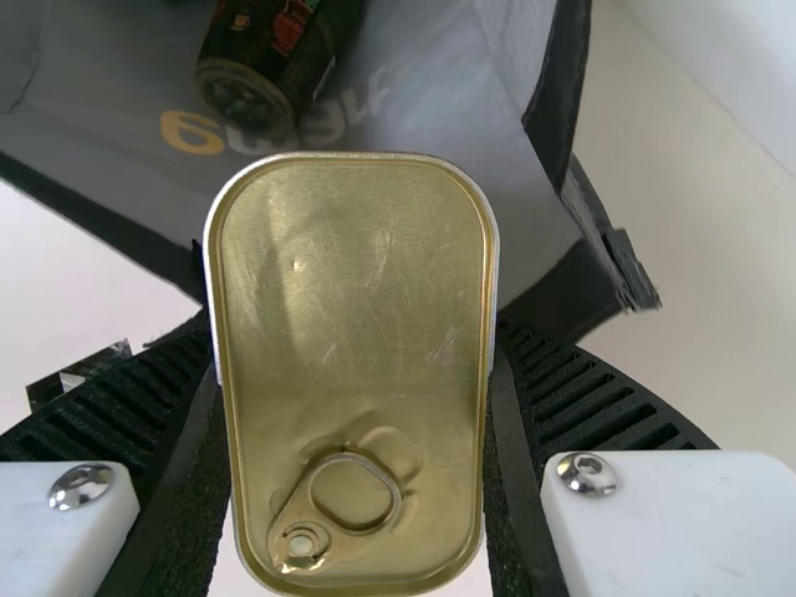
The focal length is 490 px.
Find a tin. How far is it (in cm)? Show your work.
Location: (355, 348)
Opposite edges: (218, 374), (488, 374)
Size in pixels = 488 - 218 = 270 px
Actual size ≈ 5.3 cm
Distance = focal length * actual size / size in pixels = 490 * 5.3 / 270 = 9.6 cm
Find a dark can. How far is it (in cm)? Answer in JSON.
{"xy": [268, 70], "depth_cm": 26.4}
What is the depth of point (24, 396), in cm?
26.3
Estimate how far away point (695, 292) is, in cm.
25.6
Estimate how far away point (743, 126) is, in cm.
28.8
